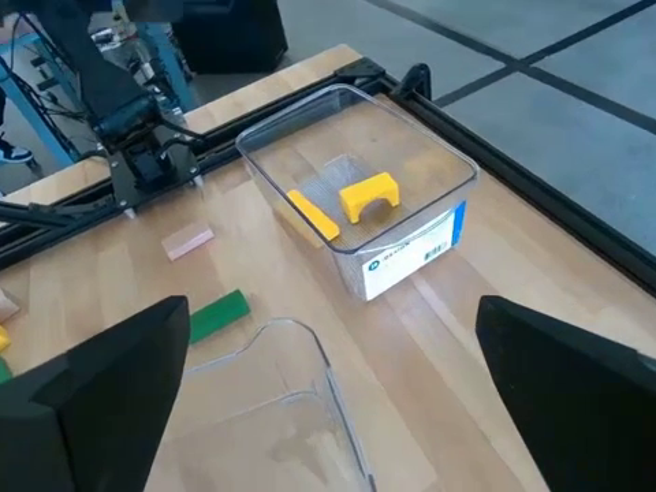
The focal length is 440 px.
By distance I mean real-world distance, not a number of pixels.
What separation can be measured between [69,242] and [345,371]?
0.435 m

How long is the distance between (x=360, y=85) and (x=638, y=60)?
6.493 feet

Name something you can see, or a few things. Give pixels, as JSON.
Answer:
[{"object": "clear tray", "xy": [403, 205]}]

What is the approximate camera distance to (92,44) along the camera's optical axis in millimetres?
487

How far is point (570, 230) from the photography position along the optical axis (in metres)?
0.459

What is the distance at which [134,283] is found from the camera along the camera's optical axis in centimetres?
51.8

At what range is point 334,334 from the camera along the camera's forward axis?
43.4 cm

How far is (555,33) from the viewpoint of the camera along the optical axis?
7.543 feet

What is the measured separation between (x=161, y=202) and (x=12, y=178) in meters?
2.024

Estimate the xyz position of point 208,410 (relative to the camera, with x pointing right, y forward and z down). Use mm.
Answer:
(-112, 404, 154)

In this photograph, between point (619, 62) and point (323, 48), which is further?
point (323, 48)

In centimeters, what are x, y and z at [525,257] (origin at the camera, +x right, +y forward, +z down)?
(19.4, 45.4, 1.1)

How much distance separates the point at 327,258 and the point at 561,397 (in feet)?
1.365

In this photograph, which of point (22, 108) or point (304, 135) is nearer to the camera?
point (304, 135)

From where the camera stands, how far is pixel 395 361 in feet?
1.330

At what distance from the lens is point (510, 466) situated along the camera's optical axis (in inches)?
13.34

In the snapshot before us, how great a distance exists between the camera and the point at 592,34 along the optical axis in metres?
2.246

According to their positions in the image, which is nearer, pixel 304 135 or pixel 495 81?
pixel 304 135
